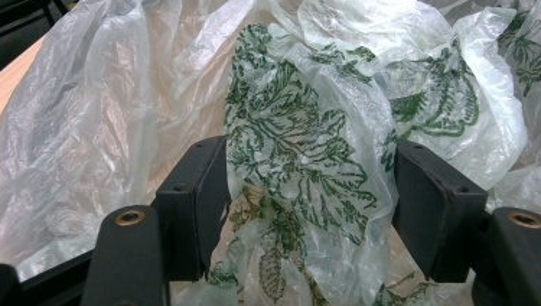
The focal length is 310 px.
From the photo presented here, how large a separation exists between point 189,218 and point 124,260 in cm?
1.8

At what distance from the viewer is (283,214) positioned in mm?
101

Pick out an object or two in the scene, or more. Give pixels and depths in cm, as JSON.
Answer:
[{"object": "bag", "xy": [297, 146], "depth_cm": 9.6}]

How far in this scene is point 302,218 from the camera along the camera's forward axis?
0.097 m

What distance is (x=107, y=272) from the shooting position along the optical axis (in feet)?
0.167

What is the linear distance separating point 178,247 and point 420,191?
0.060m

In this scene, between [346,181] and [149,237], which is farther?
[346,181]

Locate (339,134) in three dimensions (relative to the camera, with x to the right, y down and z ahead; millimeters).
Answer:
(20, -5, 90)

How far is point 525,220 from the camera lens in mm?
62

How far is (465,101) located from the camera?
0.357ft

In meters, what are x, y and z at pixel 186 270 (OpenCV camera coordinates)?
(-0.019, 0.027, 0.073)

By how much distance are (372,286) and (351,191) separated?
0.029 metres

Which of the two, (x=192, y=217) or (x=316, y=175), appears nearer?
(x=192, y=217)

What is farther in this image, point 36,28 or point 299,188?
point 36,28

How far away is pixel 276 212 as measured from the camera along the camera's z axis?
103 millimetres

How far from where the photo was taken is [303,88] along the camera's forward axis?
0.320ft

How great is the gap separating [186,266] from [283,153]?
0.043m

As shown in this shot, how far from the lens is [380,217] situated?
0.294ft
